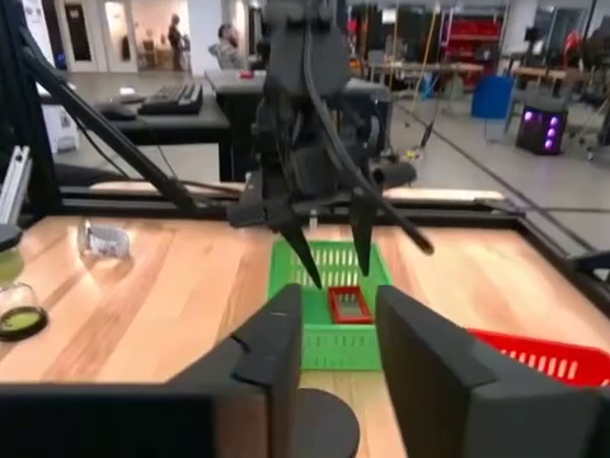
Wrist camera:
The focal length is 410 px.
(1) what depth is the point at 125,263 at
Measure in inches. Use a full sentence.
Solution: Looking through the camera, the point at 125,263 is about 20.0 in away.
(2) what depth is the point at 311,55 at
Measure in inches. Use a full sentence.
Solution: Looking through the camera, the point at 311,55 is about 12.2 in away.
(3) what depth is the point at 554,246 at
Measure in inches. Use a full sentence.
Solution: Looking through the camera, the point at 554,246 is about 21.4 in away.
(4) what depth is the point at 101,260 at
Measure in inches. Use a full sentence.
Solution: Looking through the camera, the point at 101,260 is about 20.3 in away.
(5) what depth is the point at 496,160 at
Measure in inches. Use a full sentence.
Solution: Looking through the camera, the point at 496,160 is about 151.6 in away.
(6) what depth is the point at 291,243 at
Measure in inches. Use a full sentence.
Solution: Looking through the camera, the point at 291,243 is about 15.2 in away.
